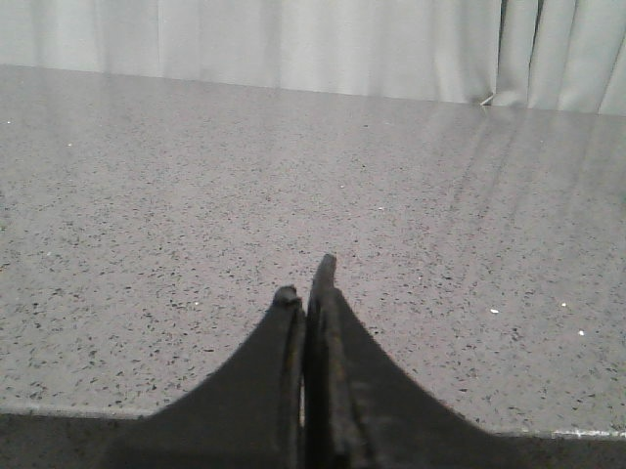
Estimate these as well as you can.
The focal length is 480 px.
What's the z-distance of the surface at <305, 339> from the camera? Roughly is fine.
0.11 m
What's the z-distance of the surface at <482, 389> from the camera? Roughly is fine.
0.21 m
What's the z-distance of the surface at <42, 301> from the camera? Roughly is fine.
0.24 m
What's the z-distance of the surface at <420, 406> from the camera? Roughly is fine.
0.07 m
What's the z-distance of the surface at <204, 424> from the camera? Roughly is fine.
0.06 m
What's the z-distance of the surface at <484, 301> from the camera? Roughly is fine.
0.27 m
